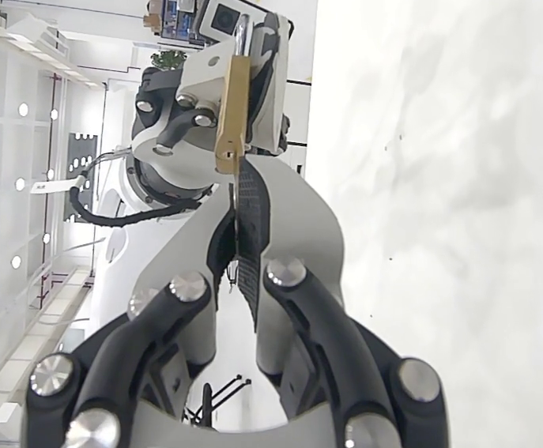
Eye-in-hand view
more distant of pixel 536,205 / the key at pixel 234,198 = pixel 536,205
